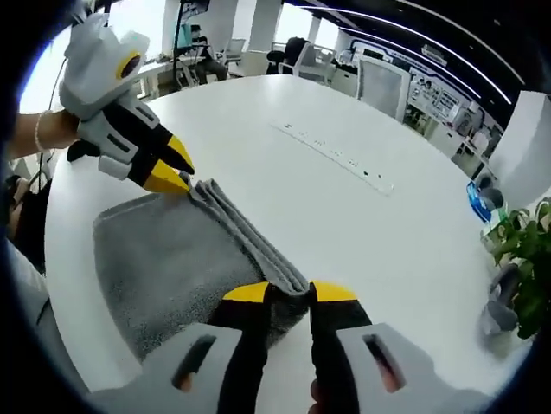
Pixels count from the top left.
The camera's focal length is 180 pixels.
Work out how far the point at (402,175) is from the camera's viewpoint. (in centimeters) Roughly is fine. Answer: 33 centimeters
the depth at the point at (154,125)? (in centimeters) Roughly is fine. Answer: 15 centimeters
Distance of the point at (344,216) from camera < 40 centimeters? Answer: yep
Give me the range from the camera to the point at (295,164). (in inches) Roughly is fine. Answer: 12 inches
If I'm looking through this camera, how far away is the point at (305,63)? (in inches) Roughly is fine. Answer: 63 inches
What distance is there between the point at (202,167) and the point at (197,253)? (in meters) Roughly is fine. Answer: 0.15 meters
